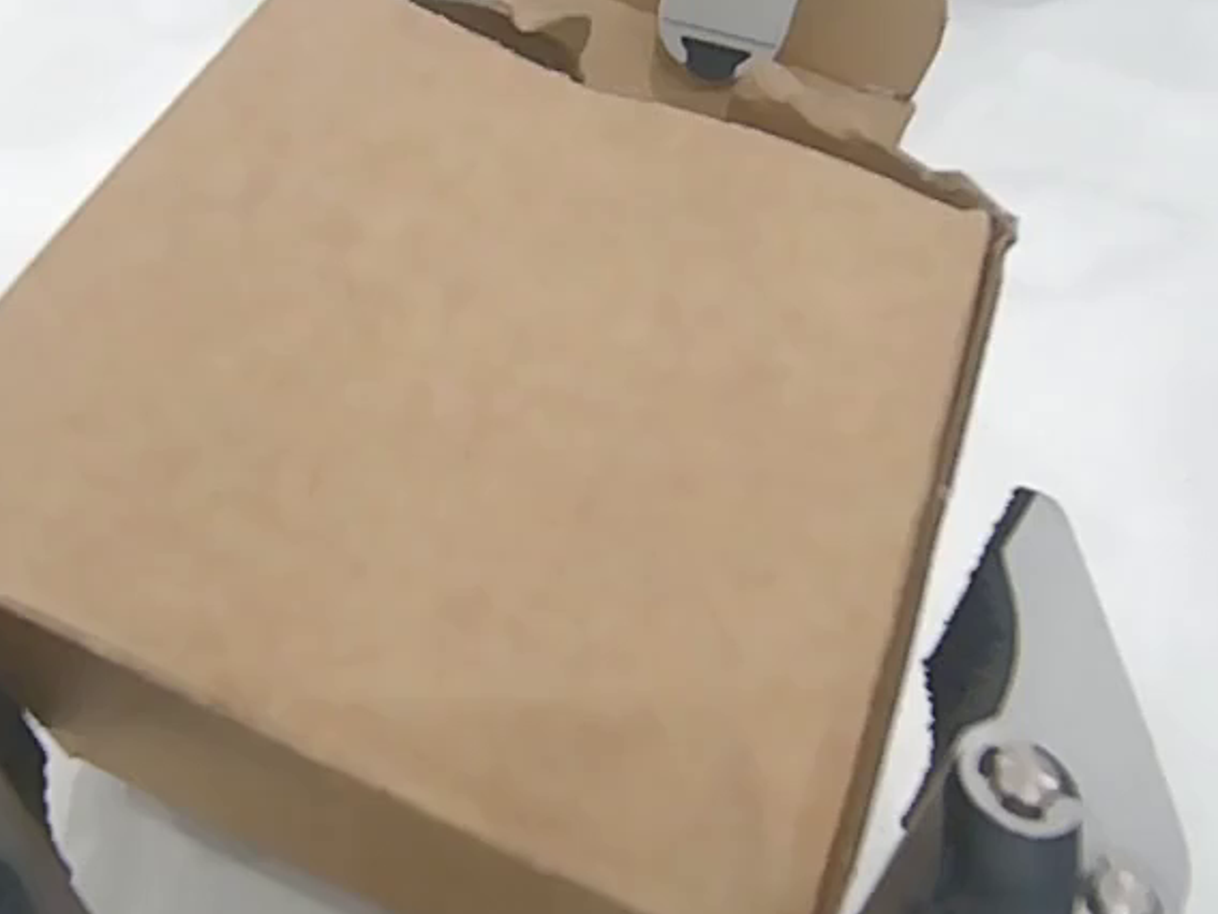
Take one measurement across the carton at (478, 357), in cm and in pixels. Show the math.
Actual size ≈ 8.7 cm
Edge pixels: (103, 182), (925, 566)
Size in pixels = sqrt((925 - 103)^2 + (566 - 182)^2) = 907 px
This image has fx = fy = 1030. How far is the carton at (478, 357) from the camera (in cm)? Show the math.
Distance = focal length * actual size / size in pixels = 1030 * 8.7 / 907 = 9.9 cm
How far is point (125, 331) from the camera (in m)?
0.095
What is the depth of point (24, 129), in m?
0.214
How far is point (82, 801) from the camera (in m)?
0.148
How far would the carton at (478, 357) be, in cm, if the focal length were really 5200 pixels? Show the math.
Distance = focal length * actual size / size in pixels = 5200 * 8.7 / 907 = 49.9 cm
